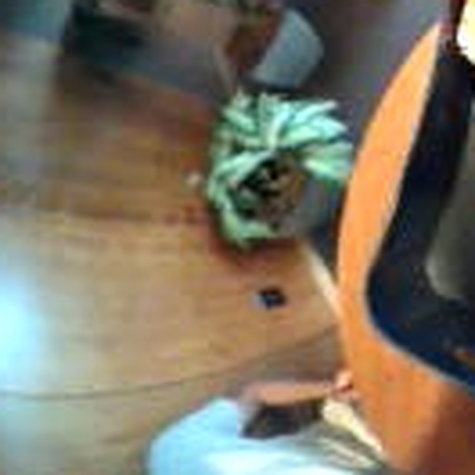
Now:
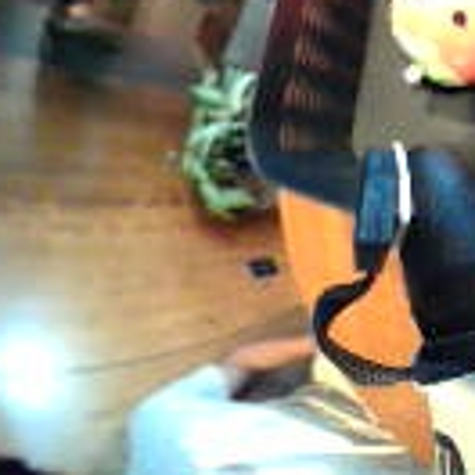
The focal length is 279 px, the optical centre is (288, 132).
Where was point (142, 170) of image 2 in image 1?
[159, 184]
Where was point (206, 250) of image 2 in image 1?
[220, 276]
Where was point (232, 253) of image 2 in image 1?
[243, 281]
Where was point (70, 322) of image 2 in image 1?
[85, 344]
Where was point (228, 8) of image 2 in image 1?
[264, 24]
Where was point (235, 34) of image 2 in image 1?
[268, 53]
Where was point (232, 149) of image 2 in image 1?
[257, 179]
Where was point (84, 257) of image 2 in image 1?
[100, 275]
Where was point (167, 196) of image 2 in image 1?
[183, 214]
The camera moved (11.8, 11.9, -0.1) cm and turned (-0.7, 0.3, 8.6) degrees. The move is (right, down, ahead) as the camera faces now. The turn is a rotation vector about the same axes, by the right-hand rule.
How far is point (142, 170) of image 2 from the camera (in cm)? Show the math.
Match in image 1: (159, 184)
Lens distortion: too large to triangulate
Depth ≈ 114.2 cm
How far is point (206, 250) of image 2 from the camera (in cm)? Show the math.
Match in image 1: (220, 276)
Lens distortion: too large to triangulate
Depth ≈ 92.4 cm
